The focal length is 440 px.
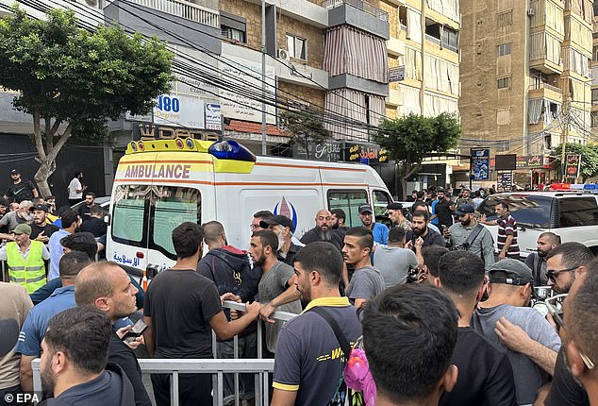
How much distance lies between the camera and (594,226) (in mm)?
8711

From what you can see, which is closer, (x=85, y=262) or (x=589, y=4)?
(x=85, y=262)

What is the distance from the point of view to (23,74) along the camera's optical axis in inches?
420

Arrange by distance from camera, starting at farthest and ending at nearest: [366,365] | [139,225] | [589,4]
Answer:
[589,4], [139,225], [366,365]

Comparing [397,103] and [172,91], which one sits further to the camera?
[397,103]

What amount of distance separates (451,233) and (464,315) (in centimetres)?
461

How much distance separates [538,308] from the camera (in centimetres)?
281

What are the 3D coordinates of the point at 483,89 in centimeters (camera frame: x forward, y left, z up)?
(4025, -1683, 1037)

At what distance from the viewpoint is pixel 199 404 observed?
2924 millimetres

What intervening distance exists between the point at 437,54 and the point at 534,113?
13.2 metres

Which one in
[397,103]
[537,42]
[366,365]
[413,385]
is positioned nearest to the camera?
[413,385]

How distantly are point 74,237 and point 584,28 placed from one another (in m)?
53.0

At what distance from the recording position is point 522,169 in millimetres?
37031

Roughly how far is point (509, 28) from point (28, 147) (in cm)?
3862

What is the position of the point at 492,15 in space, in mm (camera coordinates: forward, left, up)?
(39812, -17498, 16902)

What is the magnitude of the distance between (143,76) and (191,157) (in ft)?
25.6

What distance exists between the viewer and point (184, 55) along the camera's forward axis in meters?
16.7

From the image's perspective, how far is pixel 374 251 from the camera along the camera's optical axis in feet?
16.7

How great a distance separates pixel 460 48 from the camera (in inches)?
1677

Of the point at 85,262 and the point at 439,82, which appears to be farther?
the point at 439,82

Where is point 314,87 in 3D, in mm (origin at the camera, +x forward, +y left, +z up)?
(22766, -803, 5965)

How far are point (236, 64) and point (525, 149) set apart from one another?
28735 mm

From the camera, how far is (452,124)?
2275 centimetres
